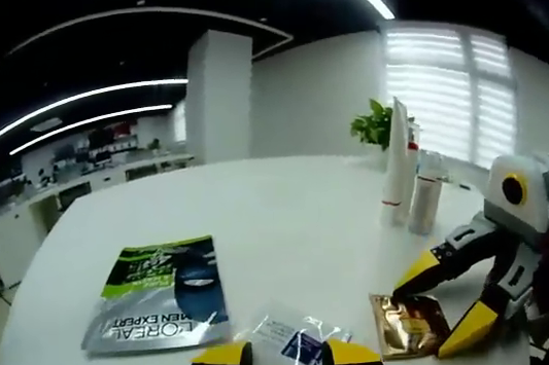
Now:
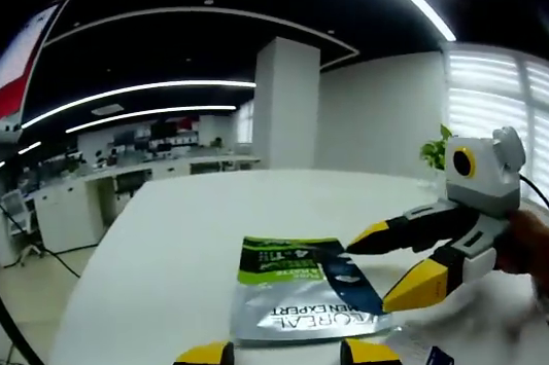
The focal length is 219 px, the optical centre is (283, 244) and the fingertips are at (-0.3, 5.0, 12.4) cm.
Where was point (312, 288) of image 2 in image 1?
[157, 296]
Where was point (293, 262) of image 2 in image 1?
[152, 270]
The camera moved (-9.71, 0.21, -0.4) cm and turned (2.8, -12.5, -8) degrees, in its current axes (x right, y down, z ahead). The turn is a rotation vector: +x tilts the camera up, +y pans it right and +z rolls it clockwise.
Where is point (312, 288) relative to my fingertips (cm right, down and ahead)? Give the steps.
Match in image 1: (157, 296)
Lens distortion: too large to triangulate
Depth by eye ≈ 17.5 cm
Right of the camera = (x − centre x) × depth / focal length = (312 − 283) × 17.5 / 219 = 2.3 cm
Down from the camera = (y − centre y) × depth / focal length = (288 − 244) × 17.5 / 219 = 3.5 cm
From the fingertips = (right, down, depth) − fingertips = (2.3, 3.5, 17.5) − (-0.3, 5.0, 12.4) = (2.6, -1.5, 5.1) cm
Would the fingertips close on that exact spot? no
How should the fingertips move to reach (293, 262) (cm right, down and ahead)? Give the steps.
Match in image 1: (152, 270)
Lens distortion: too large to triangulate
Depth by eye ≈ 21.2 cm
Right of the camera = (x − centre x) × depth / focal length = (293 − 283) × 21.2 / 219 = 1.0 cm
Down from the camera = (y − centre y) × depth / focal length = (262 − 244) × 21.2 / 219 = 1.7 cm
From the fingertips = (right, down, depth) − fingertips = (1.0, 1.7, 21.2) − (-0.3, 5.0, 12.4) = (1.3, -3.3, 8.8) cm
Would the fingertips close on that exact spot? no
